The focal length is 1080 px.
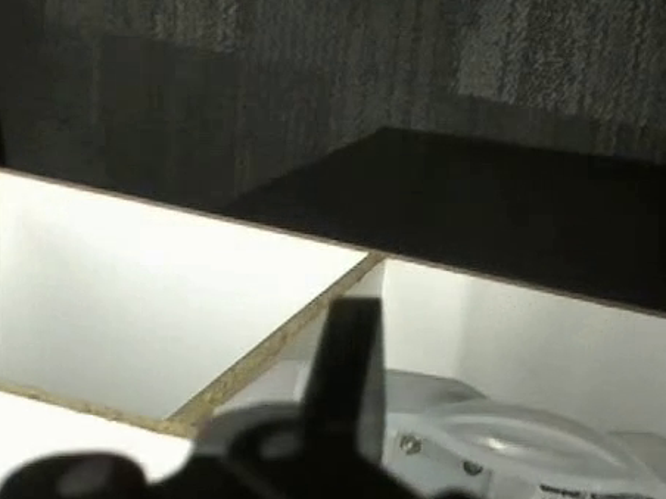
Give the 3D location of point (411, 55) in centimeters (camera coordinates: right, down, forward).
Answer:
(8.9, -21.4, 119.9)

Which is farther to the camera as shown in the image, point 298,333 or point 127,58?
point 127,58

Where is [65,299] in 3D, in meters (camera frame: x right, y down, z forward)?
(-0.193, 0.037, 0.824)

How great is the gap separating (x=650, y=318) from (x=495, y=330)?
10.3 cm

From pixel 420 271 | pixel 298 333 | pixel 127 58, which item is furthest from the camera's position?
pixel 127 58

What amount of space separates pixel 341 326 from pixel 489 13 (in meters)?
1.061

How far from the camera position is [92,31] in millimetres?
1338

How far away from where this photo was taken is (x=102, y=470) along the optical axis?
4.33 inches

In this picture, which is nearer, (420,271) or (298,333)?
(298,333)

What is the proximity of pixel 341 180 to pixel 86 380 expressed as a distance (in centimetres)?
31.6

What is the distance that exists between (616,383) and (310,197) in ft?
1.200

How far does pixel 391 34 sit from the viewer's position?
1.203 metres

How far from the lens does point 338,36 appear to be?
122.4 centimetres

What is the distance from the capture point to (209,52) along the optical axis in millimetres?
1286

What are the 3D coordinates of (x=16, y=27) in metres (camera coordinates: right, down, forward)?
(-0.375, -0.267, 1.376)

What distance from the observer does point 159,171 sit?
1338 mm

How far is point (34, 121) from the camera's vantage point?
4.560 feet

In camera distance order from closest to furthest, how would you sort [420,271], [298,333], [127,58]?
[298,333] → [420,271] → [127,58]

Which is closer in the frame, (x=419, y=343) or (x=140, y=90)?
(x=419, y=343)

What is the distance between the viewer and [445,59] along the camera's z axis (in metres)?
1.186

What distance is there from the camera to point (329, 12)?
122.3 cm

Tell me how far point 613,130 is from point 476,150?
149 millimetres

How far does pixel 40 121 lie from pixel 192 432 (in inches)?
38.36
